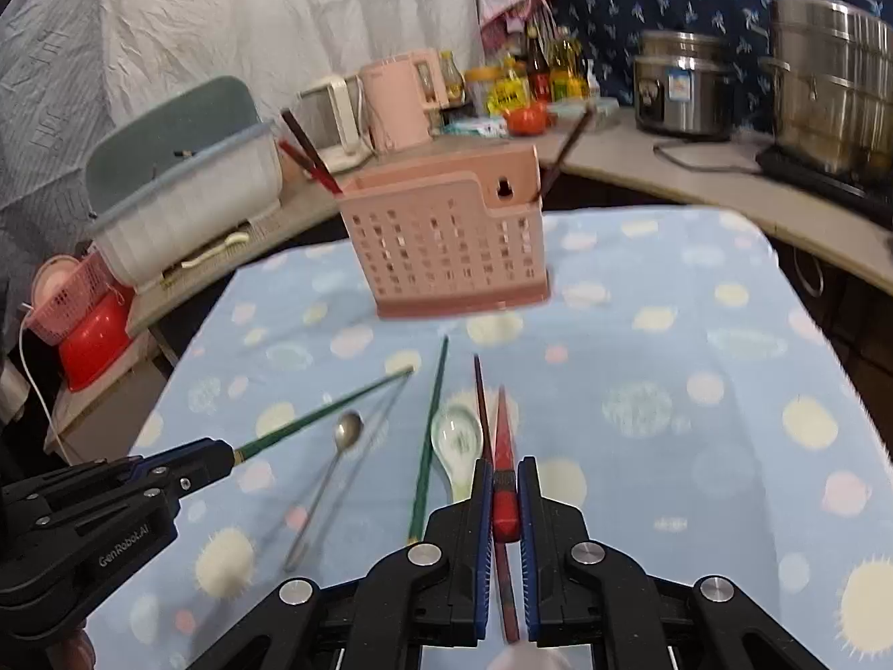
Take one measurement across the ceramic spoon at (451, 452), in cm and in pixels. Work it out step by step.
Physical span ≈ 3.3 cm
Opposite edges: (435, 452), (480, 452)
Span in the image = 480 − 435 = 45 px
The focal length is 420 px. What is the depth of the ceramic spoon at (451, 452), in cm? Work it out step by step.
Distance = focal length × physical span / span in the image = 420 × 3.3 / 45 = 30.8 cm
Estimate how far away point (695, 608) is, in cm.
6.3
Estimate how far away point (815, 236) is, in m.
0.430
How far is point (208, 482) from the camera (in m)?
0.153
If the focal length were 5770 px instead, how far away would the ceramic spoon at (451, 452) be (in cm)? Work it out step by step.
Distance = focal length × physical span / span in the image = 5770 × 3.3 / 45 = 423.1 cm
